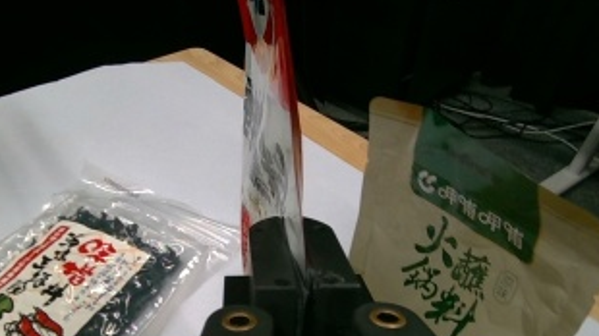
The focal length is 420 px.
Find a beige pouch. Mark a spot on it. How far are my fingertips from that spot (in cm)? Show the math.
Where the fingertips would meet: at (283, 246), depth: about 11.2 cm
Beige pouch: at (476, 252), depth: about 20.1 cm
Ahead = object depth - fingertip depth = 20.1 - 11.2 = 8.9 cm
Right of the fingertips: about 10.0 cm
Down from the fingertips: about 0.8 cm
Straight-line distance = sqrt(ahead^2 + right^2 + down^2) = sqrt(8.9^2 + 10.0^2 + 0.8^2) = 13.4 cm
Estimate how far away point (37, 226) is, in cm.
38.2
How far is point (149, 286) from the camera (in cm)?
32.9
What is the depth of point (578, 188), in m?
1.45
